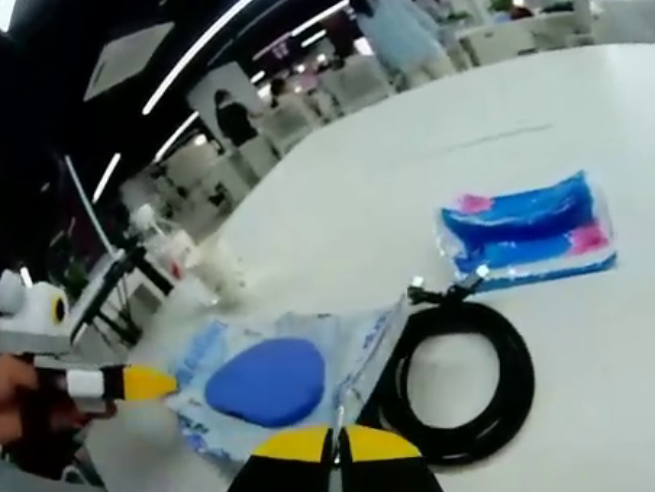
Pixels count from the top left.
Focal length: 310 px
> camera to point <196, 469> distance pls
0.198 meters
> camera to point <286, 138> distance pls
2.818 meters
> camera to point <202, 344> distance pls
0.245 meters
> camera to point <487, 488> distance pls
0.098 meters
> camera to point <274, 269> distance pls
0.402 meters
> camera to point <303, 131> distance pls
2.728 meters
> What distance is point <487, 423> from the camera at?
0.120 meters
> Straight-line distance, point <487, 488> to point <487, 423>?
0.035 meters
